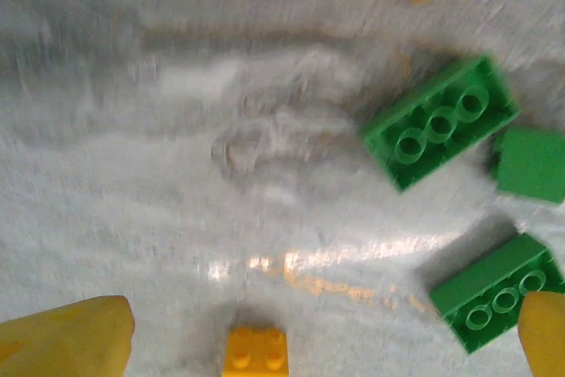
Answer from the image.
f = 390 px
1. Horizontal alignment with the green brick at 478,302 requires moving which way, left or right? Tell me briefly.
Confirmed: right.
2. Starting from the current fingertip position, how should the arm move in the gripper frame to reach the orange-yellow brick at 255,376? In inches, please. Tell me briefly.
About 1.2 inches left, 3.7 inches down and 2.1 inches forward.
3. the depth at the green brick at 478,302? In inches, please. Tell me briefly.
7.8 inches.
